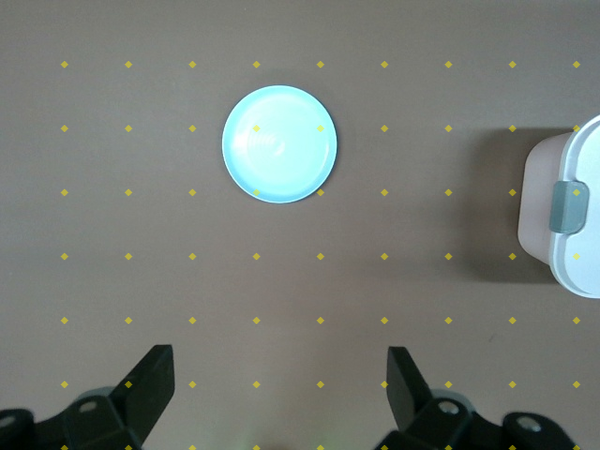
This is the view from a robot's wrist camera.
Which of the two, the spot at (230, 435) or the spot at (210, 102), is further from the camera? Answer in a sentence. The more distant is the spot at (230, 435).
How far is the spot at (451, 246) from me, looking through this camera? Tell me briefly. About 61.8 cm from the camera.
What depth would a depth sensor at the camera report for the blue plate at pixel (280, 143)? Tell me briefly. 59.5 cm.
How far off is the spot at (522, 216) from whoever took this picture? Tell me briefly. About 58.1 cm from the camera.
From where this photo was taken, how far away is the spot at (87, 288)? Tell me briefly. Looks like 66.1 cm.
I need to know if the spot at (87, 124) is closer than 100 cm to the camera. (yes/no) Yes
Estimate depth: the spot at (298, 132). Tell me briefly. Approximately 58.8 cm.
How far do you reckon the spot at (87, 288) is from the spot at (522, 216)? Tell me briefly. Estimated: 76.6 cm.
